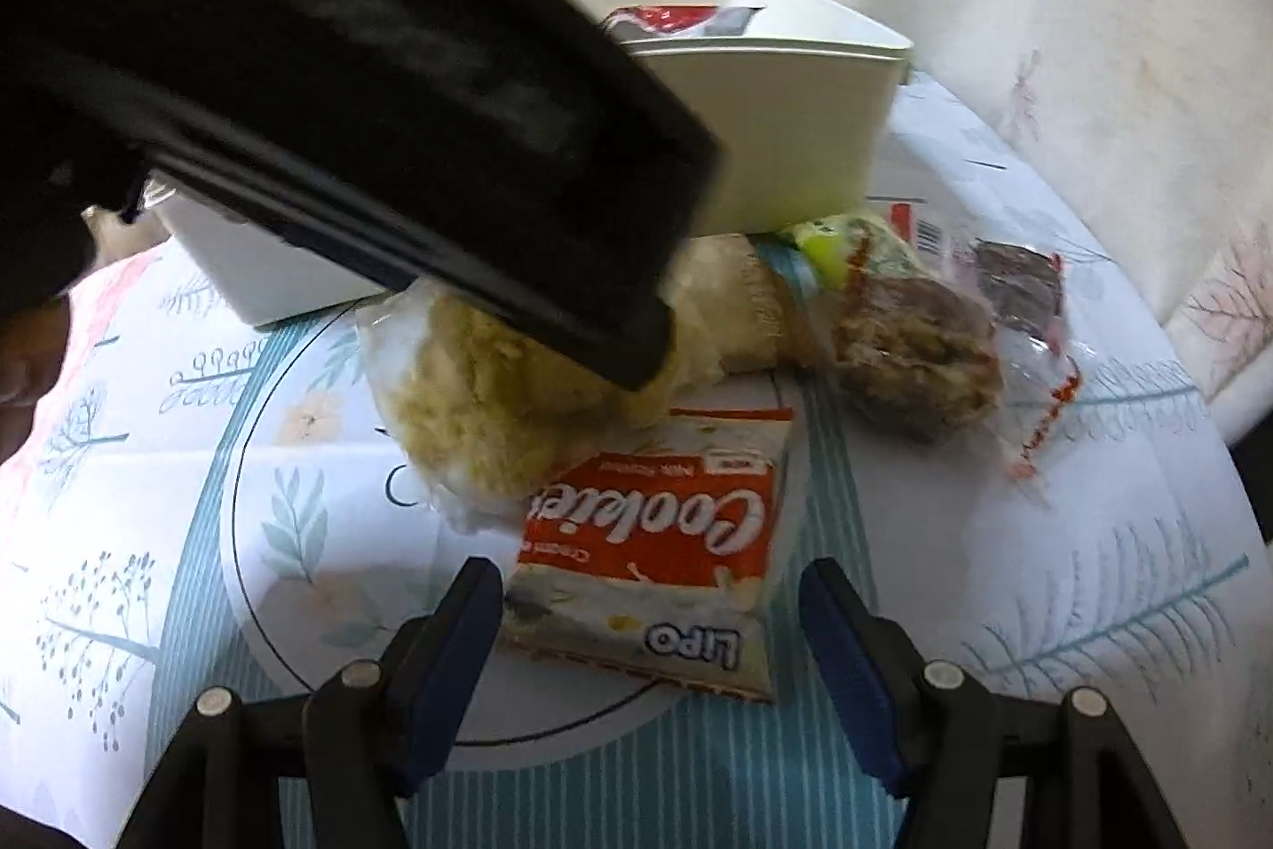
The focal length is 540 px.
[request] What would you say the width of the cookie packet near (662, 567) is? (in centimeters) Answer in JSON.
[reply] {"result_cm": 6.7}
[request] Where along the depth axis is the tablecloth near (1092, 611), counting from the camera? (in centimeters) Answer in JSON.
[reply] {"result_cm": 11.3}
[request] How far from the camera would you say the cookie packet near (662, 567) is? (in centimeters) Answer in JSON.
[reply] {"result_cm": 11.8}
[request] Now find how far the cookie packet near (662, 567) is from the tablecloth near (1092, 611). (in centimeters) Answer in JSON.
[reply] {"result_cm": 12.9}
